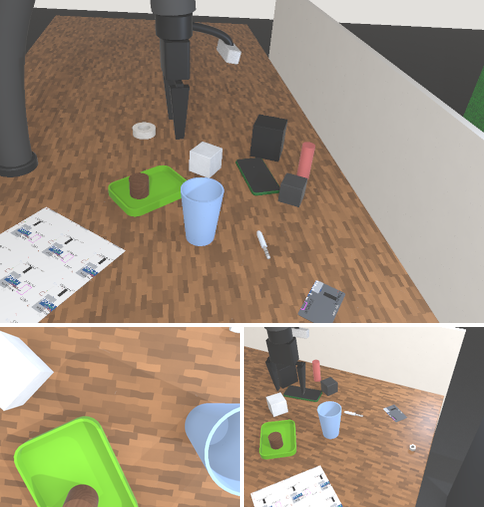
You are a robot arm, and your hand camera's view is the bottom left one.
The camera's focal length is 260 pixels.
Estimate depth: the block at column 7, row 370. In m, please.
About 0.253 meters.
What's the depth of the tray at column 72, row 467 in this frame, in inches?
I'd estimate 12.7 inches.
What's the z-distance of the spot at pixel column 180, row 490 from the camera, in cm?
33.2 centimeters from the camera.
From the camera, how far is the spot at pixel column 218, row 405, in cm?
Estimated at 25.4 centimeters.
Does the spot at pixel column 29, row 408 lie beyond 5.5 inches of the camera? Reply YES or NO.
YES
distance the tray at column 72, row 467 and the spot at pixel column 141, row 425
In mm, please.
Best guess: 102 millimeters.
